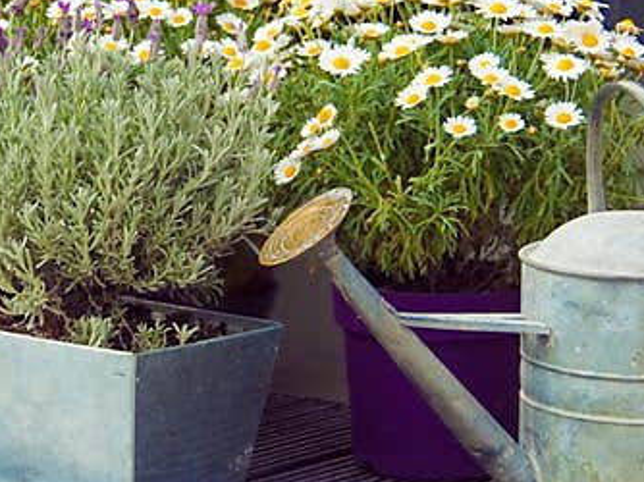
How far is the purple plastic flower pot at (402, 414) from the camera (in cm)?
242.6
